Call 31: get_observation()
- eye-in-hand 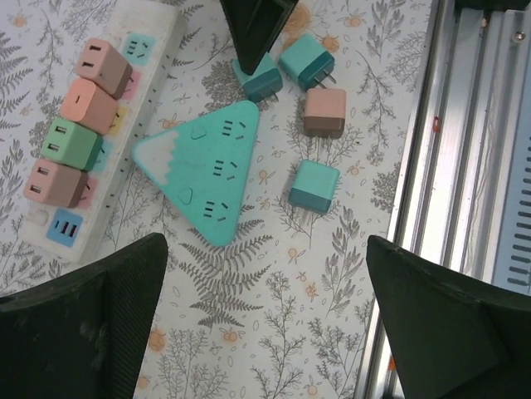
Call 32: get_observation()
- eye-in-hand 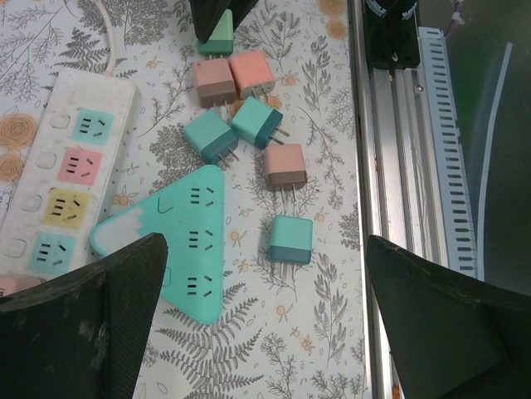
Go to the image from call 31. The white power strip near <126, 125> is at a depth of 348 millimeters.
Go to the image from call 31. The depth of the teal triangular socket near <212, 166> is 324 millimeters.
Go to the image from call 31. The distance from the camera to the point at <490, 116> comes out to 332 millimeters.
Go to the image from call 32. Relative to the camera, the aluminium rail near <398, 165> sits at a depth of 390 millimeters.
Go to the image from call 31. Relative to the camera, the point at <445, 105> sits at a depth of 340 millimeters.
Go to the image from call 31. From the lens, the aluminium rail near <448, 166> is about 331 millimeters away.
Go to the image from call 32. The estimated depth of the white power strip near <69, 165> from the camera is 307 millimeters.
